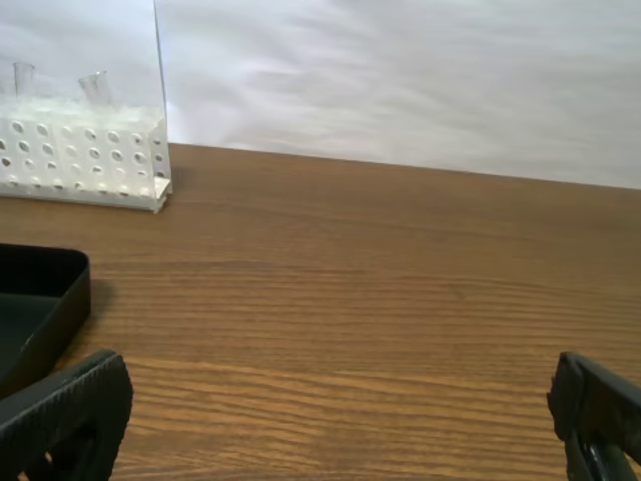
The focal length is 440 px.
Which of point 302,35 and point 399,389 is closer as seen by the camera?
point 399,389

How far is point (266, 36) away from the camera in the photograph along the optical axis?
54.7 cm

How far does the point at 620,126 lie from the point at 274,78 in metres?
0.469

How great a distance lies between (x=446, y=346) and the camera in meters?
0.338

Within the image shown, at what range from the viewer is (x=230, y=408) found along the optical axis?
0.279 m

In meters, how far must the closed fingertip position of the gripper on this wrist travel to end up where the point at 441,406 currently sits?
0.223

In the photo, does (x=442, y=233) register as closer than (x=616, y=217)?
Yes

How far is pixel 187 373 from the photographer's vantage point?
29.9 cm

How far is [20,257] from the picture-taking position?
0.331 m

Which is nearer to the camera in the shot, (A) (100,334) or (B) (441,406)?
(B) (441,406)

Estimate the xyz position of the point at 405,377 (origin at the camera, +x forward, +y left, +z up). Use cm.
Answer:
(31.0, -6.1, -9.8)

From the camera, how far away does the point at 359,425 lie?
27.6 centimetres

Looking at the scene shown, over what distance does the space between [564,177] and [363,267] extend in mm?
391

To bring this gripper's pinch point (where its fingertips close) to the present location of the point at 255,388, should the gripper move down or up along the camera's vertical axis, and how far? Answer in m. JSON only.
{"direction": "down", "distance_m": 0.067}

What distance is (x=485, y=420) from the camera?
285mm

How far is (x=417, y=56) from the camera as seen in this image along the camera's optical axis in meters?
0.545

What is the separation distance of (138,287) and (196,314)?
6.0 centimetres

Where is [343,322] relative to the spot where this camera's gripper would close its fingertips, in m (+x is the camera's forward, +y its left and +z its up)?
(0.253, -0.015, -0.035)

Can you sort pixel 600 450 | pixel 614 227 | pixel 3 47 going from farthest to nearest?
pixel 3 47 → pixel 614 227 → pixel 600 450

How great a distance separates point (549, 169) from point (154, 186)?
0.527m

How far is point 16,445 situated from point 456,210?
51.1cm

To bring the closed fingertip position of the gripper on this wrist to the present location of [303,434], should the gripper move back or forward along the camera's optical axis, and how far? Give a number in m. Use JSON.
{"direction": "forward", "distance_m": 0.168}

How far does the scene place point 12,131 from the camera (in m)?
0.425

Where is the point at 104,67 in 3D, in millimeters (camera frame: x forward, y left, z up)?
(573, 276, 222)

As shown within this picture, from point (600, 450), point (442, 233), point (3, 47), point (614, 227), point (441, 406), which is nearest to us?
point (600, 450)

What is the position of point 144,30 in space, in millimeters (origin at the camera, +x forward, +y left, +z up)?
(548, 215, 259)

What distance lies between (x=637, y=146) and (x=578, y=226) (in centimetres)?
18.3
